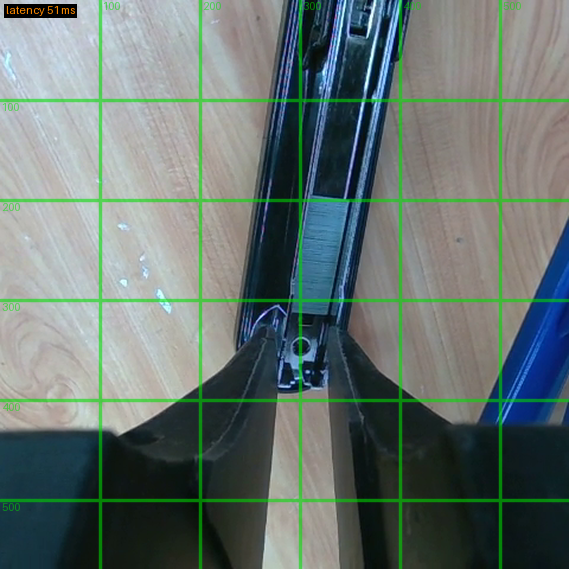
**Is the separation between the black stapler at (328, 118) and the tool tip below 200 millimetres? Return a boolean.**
True

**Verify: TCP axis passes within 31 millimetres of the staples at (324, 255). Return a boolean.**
True

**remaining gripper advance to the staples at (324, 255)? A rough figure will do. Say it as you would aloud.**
Twenty-three millimetres.

